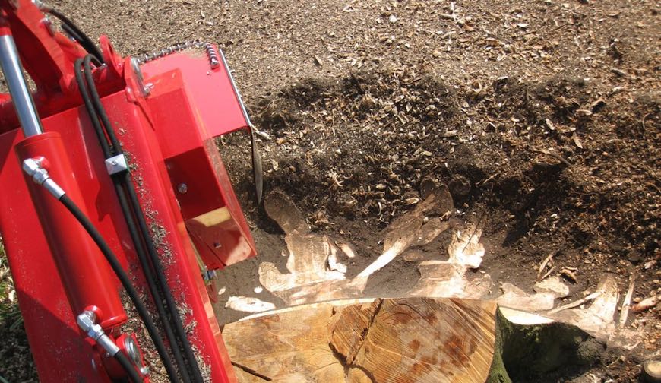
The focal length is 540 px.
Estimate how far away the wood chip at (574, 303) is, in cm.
275.6
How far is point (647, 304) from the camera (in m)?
2.68
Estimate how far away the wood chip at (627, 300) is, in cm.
271.5
